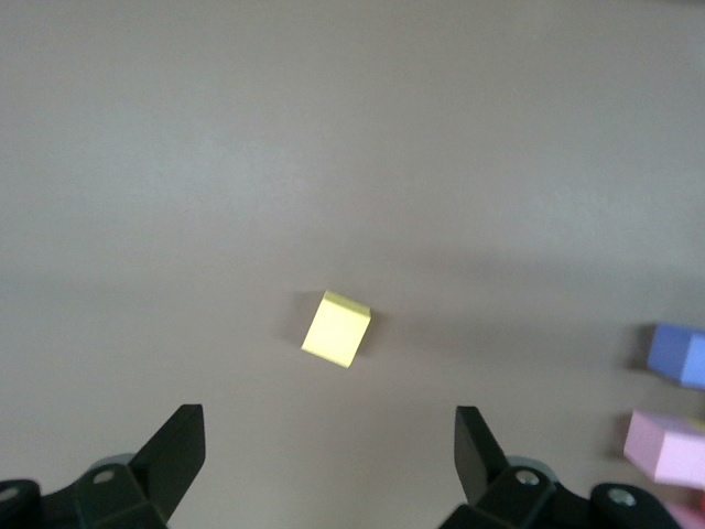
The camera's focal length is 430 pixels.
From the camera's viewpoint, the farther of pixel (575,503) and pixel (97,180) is pixel (97,180).
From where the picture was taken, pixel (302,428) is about 57.3 cm away.
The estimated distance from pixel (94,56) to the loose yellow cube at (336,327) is 44.0 cm.
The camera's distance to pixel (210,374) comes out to 56.3 cm.
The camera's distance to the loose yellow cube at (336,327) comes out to 49.3 cm.
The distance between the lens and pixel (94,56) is 51.3 cm.
